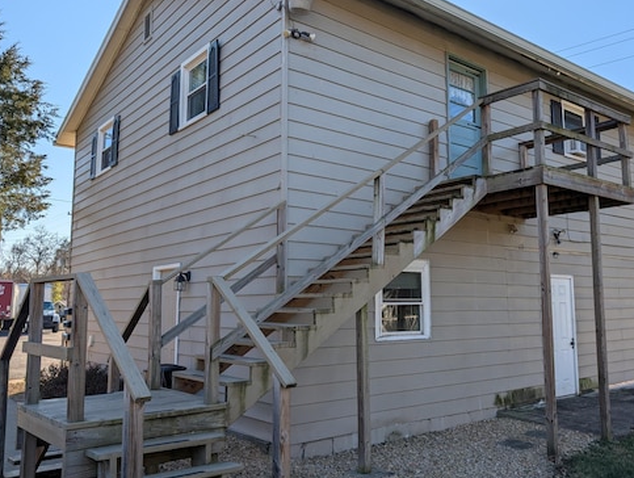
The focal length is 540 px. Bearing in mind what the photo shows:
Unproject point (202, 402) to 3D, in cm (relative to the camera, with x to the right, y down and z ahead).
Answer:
(-87, 125, 425)

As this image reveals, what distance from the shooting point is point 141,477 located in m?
3.19

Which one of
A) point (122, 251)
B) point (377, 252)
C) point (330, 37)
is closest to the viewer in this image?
point (377, 252)

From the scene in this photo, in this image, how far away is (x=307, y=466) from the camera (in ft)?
18.2

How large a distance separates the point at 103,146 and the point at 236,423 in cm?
749

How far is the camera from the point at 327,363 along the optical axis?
6.17 meters

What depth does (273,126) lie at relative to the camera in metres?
6.25

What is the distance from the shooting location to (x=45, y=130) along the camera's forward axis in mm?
15089

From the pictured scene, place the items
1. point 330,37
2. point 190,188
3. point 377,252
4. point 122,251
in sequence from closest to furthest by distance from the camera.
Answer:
point 377,252
point 330,37
point 190,188
point 122,251

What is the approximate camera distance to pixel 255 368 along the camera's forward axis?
434 cm

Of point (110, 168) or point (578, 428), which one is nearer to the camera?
point (578, 428)

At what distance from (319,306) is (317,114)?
2238mm

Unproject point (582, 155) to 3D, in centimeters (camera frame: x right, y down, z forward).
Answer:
(496, -156, 987)

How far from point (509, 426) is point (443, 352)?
53.2 inches

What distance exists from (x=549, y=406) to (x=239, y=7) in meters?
6.18

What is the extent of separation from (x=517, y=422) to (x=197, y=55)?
7.01 meters

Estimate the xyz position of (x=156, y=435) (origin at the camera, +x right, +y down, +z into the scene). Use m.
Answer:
(-1.10, 1.35, 3.83)

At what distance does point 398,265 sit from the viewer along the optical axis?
5.54 m

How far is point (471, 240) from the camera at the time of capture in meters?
7.90

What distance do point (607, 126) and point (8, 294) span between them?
27.7 m

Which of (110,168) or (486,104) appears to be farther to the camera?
(110,168)

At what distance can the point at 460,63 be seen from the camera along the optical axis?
26.7 ft

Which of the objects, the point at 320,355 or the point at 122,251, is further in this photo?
the point at 122,251
